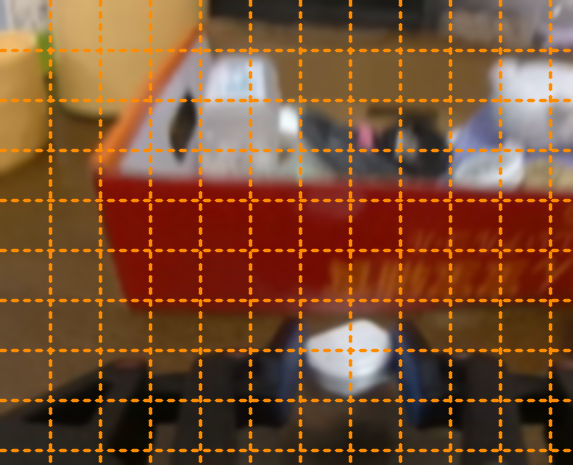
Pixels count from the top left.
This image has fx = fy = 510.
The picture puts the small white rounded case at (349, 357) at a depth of 5.4 in.
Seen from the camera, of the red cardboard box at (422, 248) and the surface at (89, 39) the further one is the surface at (89, 39).
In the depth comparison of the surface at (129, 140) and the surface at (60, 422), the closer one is the surface at (60, 422).
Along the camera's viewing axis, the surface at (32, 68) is 12.2 in out.
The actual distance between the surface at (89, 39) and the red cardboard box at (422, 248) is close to 11.9 in.
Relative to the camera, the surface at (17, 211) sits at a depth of 11.1 in.
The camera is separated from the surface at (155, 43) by 14.4 in.
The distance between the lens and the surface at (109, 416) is 3.1 in.
